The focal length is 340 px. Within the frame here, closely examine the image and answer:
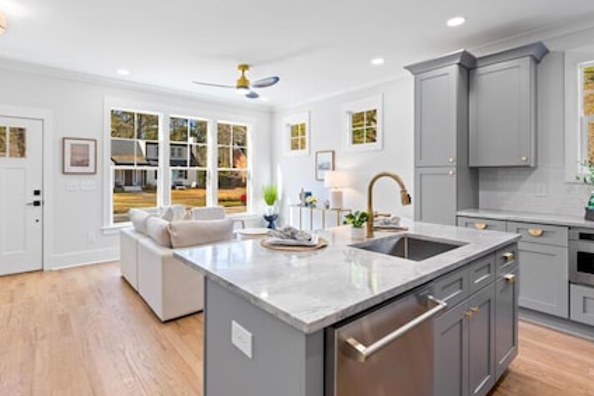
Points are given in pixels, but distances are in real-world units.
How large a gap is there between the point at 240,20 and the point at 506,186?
324 cm

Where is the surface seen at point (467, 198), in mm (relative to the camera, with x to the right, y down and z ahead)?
(1811, -16, 3759)

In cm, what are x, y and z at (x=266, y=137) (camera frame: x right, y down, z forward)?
(-66, -127, 691)

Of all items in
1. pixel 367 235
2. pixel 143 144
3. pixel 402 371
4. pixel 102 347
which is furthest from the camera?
pixel 143 144

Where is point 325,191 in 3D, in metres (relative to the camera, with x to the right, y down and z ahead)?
(0.47, -0.14, 5.98)

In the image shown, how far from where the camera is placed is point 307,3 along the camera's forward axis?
9.12ft

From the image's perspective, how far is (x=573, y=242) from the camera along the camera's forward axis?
9.46 ft

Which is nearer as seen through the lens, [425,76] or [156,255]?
[156,255]

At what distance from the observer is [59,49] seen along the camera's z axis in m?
3.66

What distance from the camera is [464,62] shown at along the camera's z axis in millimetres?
3549

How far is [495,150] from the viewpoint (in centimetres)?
357

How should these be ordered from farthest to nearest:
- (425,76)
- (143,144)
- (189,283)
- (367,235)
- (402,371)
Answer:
1. (143,144)
2. (425,76)
3. (189,283)
4. (367,235)
5. (402,371)

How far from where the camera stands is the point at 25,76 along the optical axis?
4.16m

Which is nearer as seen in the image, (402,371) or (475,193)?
(402,371)

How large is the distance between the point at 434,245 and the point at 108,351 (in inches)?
94.9

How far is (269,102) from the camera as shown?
645 centimetres

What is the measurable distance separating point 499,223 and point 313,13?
2553 mm

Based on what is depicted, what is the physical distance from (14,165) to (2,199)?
450 millimetres

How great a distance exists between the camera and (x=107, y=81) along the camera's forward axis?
15.7 ft

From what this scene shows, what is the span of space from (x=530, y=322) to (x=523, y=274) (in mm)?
440

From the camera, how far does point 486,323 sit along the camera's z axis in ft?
6.32

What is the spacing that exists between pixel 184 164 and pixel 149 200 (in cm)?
87

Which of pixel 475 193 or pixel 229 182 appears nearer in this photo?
pixel 475 193
